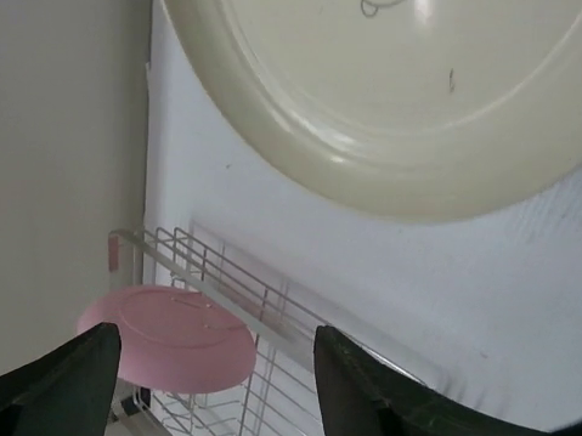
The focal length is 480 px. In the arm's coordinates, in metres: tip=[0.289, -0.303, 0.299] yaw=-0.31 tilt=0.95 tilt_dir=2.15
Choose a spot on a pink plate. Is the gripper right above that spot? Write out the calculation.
Pink plate: at (185, 344)
Going straight down, the gripper lands at: (527, 212)
Error right in the image ≈ -0.244 m
Error up in the image ≈ -0.153 m
Image right, in the arm's axes = (cos(yaw), sin(yaw)) = (cos(-0.31), sin(-0.31)) = (0.952, -0.305)
Image up, in the arm's axes = (-sin(yaw), cos(yaw)) = (0.305, 0.952)
Move = error right × image right + error up × image up = -0.244 × (0.952, -0.305) + (-0.153) × (0.305, 0.952) = (-0.279, -0.071) m
Goal = tip + move = (0.289, -0.303) + (-0.279, -0.071) = (0.010, -0.374) m
Length of the move = √((-0.279)² + (-0.071)²) = 0.288 m
Lined up (within 0.02 m)? 0.288 ≥ 0.02, so no
